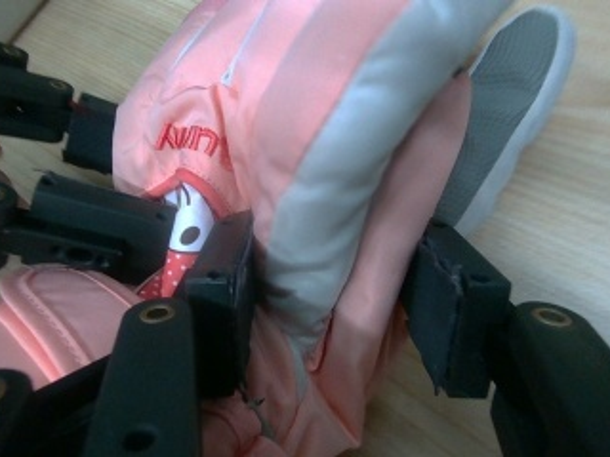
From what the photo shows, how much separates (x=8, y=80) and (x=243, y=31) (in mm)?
63

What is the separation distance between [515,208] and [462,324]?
3.12 inches

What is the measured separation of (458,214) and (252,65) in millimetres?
62

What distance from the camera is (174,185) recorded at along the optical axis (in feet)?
0.30

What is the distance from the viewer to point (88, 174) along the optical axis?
17.6 centimetres

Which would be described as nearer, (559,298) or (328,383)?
(328,383)

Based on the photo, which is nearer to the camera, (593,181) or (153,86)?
(153,86)

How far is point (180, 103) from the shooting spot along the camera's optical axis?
3.62 inches

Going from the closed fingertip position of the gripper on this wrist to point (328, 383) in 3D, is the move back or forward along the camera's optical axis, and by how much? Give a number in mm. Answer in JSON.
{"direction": "back", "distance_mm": 21}

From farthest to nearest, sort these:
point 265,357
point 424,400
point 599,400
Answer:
point 424,400
point 265,357
point 599,400

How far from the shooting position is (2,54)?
0.12 meters

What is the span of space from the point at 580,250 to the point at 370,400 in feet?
0.26

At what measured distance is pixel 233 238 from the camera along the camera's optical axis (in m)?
0.08

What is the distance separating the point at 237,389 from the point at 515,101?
107 millimetres

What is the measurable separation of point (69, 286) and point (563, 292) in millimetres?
132

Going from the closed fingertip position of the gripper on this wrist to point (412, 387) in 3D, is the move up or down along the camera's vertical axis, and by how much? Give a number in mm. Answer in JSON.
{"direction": "down", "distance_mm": 41}

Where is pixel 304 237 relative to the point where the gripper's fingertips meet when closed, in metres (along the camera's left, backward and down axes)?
(0.004, 0.033, -0.005)

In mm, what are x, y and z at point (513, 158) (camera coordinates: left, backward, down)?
(-59, -120, -20)

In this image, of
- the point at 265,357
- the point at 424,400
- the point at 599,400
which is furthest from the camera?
the point at 424,400

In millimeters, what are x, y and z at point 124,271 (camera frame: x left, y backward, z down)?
(40, -90, 10)

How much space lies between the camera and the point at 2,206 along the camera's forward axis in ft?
0.23

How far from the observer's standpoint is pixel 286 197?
3.06 inches

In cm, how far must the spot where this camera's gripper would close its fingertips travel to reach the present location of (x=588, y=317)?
8.0

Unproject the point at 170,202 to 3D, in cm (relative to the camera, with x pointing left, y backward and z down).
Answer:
(3.0, -9.2, -0.6)

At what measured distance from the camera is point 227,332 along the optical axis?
71mm

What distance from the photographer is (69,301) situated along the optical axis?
0.265ft

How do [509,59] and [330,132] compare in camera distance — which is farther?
[509,59]
